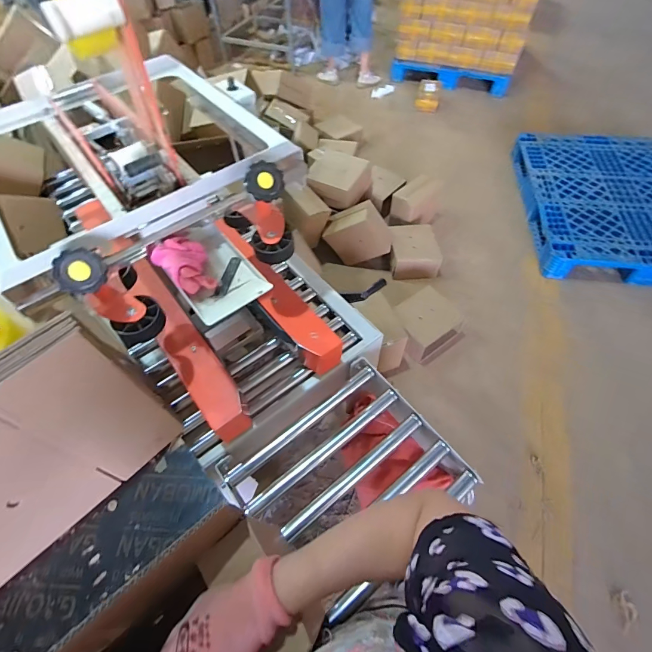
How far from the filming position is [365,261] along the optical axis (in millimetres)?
2279

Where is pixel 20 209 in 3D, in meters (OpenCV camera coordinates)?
(-0.898, -0.342, 1.069)

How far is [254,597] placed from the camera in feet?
1.120

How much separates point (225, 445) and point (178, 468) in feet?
0.314

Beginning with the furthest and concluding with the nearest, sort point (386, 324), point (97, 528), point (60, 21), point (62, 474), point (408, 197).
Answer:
point (408, 197) → point (386, 324) → point (97, 528) → point (62, 474) → point (60, 21)

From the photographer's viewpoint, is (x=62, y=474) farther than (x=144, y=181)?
No

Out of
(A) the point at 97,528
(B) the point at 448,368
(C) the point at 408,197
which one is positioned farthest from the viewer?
(C) the point at 408,197

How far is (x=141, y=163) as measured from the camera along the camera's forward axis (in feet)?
1.875

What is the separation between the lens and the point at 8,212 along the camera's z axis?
1038 millimetres

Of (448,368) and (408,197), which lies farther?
(408,197)

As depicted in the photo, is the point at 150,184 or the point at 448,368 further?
the point at 448,368

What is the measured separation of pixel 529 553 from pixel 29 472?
7.020ft

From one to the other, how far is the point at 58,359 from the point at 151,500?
1.104 feet

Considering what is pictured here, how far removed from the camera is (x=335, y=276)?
2328 mm

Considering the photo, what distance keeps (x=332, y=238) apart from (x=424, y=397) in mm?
1070

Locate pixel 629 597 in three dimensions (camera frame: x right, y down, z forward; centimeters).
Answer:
(157.9, 141.1, 189.1)

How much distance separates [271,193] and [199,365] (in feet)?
1.199

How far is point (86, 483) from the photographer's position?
0.638m

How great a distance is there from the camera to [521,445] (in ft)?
6.392

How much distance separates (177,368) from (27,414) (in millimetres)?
272

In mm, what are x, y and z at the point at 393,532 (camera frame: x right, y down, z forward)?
(71, 219, 386)

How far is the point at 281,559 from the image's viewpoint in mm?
382

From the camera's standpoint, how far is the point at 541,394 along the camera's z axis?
2256mm
